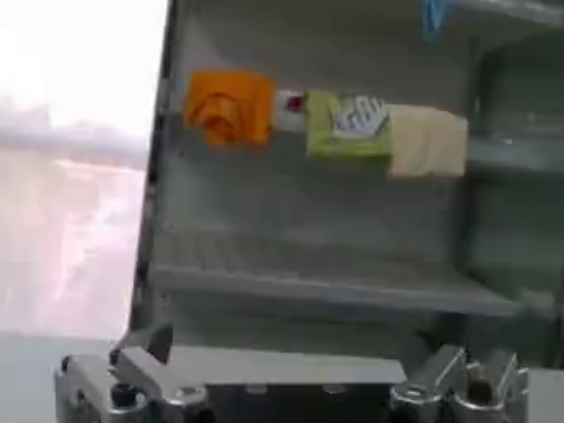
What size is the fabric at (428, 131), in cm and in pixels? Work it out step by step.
Real size: about 14.7 cm
Edges: (428, 108), (428, 173)
Apparent size = 173 - 108 = 65 px
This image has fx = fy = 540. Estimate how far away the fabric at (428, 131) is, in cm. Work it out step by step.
Distance = focal length * real size / apparent size = 540 * 14.7 / 65 = 122.1 cm
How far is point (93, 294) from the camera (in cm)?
168.9
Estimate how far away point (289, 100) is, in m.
1.195
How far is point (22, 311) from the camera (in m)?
1.680
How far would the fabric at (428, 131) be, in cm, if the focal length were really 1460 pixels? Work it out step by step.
Distance = focal length * real size / apparent size = 1460 * 14.7 / 65 = 330.2 cm
